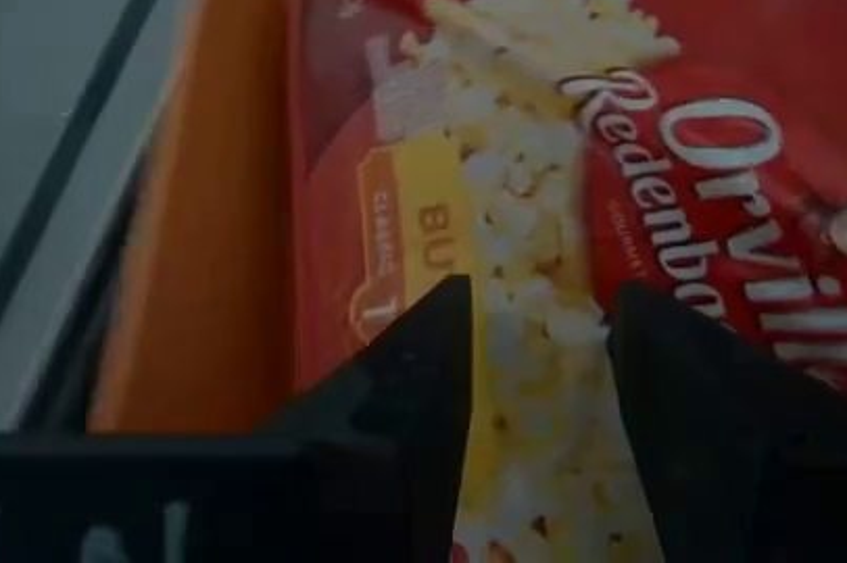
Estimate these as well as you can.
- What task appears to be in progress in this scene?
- The gripper appears to be approaching a popcorn package, possibly in order to pick it up.
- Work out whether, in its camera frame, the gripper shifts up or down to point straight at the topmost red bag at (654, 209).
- Up, in its own frame.
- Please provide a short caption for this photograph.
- Dark gripper jaws over Orville Redenbacher popcorn
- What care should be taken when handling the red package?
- It should be gripped gently so that the packaging is not torn and the contents are not crushed.
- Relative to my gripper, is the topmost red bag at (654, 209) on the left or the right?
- That's right.
